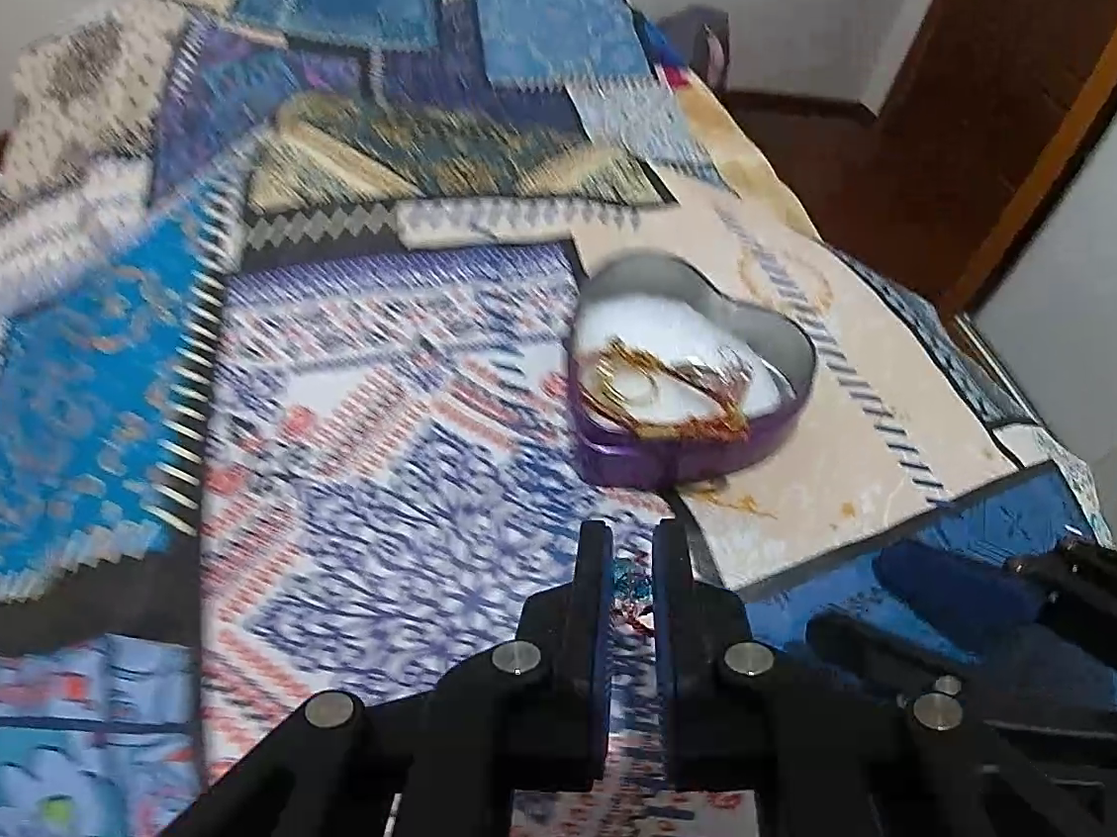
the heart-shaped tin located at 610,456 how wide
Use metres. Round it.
0.10 metres.

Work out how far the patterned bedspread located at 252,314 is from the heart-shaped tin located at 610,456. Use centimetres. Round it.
17 centimetres.

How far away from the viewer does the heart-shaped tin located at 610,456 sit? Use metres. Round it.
0.21 metres.

